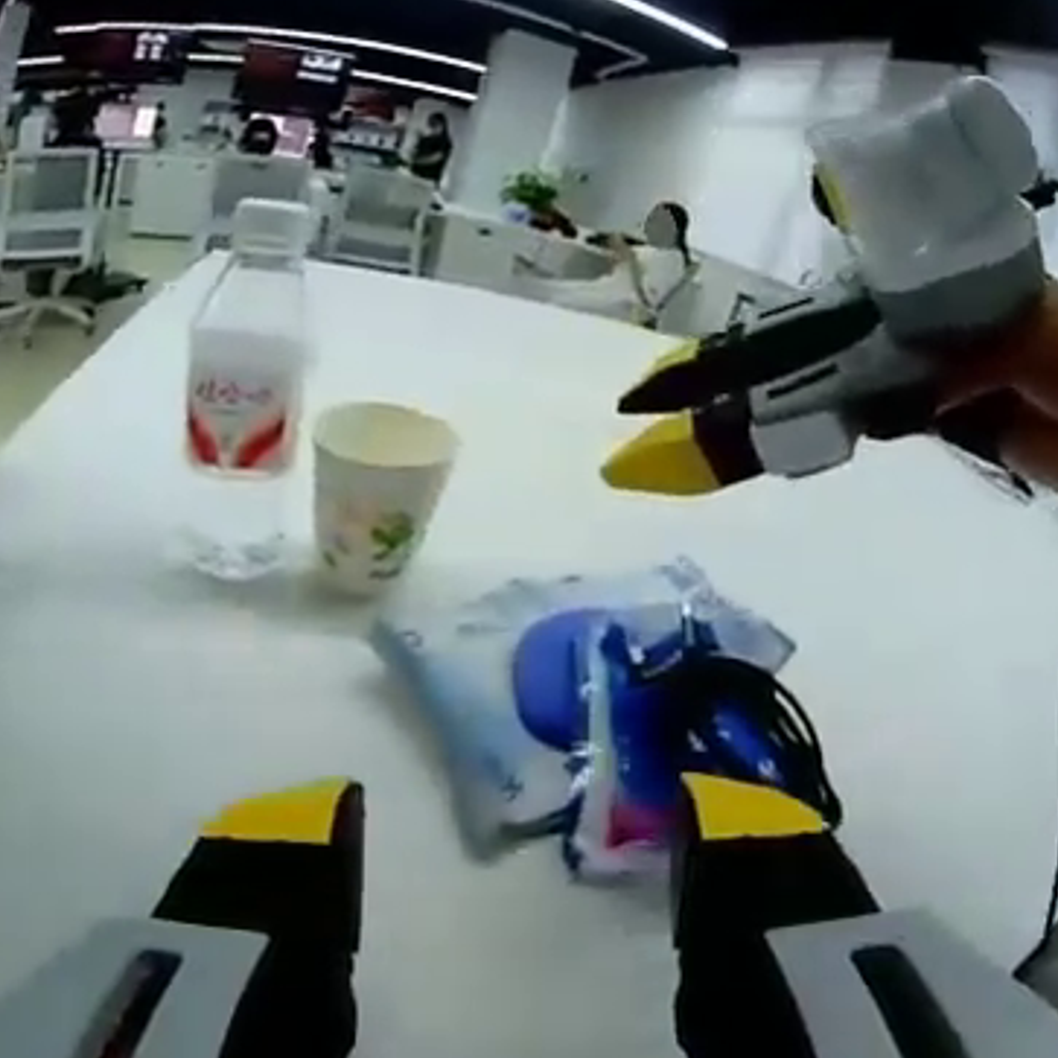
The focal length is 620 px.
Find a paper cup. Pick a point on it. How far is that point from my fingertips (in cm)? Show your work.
Where the fingertips would meet: at (504, 757), depth ~ 12.4 cm
Paper cup: at (380, 491), depth ~ 26.5 cm
Ahead = object depth - fingertip depth = 26.5 - 12.4 = 14.1 cm
Right of the fingertips ~ -5.7 cm
Down from the fingertips ~ -6.3 cm
Distance = sqrt(ahead**2 + right**2 + down**2) = sqrt(14.1**2 + (-5.7)**2 + (-6.3)**2) = 16.5 cm
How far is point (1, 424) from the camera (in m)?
1.583
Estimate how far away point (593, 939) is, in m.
0.179
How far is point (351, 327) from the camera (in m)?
0.698
